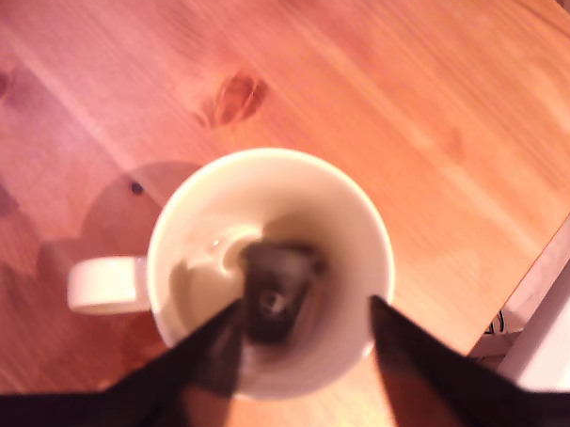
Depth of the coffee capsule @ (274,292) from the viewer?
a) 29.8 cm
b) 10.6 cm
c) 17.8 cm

c

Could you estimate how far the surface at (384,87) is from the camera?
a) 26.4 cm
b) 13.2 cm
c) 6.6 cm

a

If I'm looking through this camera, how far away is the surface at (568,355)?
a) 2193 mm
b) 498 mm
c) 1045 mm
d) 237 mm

d

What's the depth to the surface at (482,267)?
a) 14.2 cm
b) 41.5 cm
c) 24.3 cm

c

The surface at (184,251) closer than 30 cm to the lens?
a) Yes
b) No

a

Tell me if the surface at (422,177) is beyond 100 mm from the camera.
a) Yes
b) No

a

